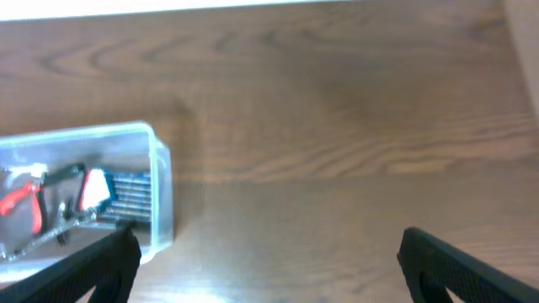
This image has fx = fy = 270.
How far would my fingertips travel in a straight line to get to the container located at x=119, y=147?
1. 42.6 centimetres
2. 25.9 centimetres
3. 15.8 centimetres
1

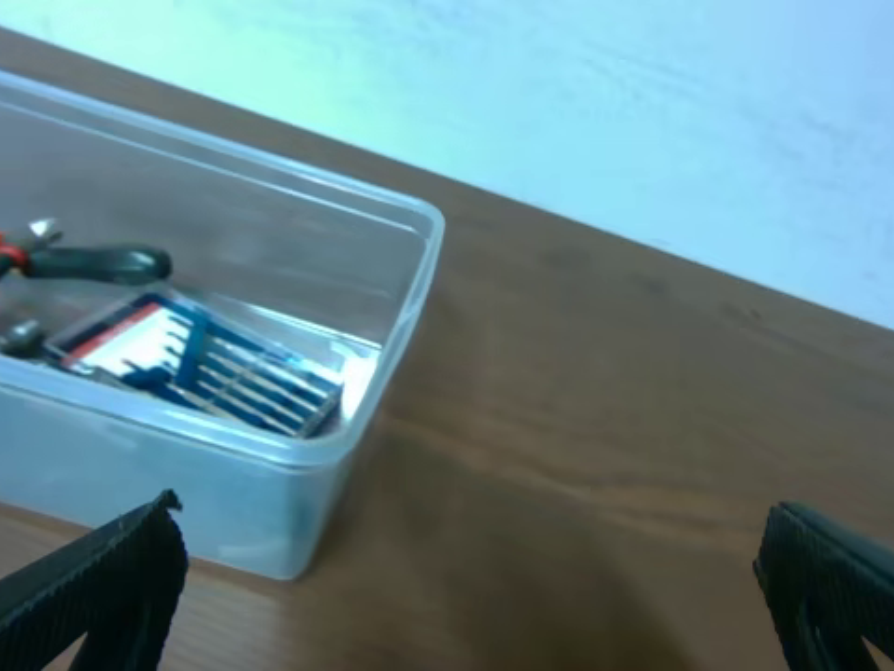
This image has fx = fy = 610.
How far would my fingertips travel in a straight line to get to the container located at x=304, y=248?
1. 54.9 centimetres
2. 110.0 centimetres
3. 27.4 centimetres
3

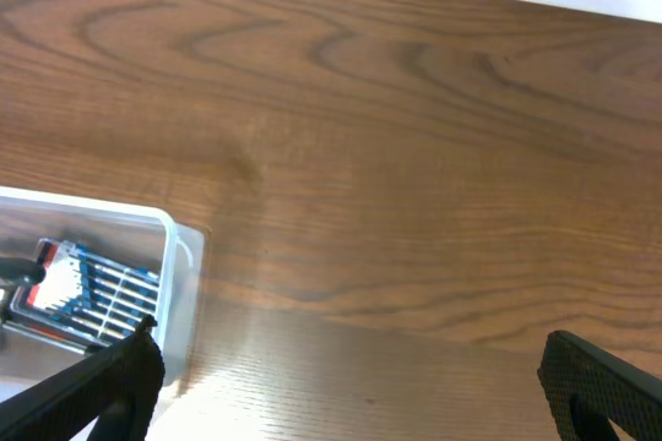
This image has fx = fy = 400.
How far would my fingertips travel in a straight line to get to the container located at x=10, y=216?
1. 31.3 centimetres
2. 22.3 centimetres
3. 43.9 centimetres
3

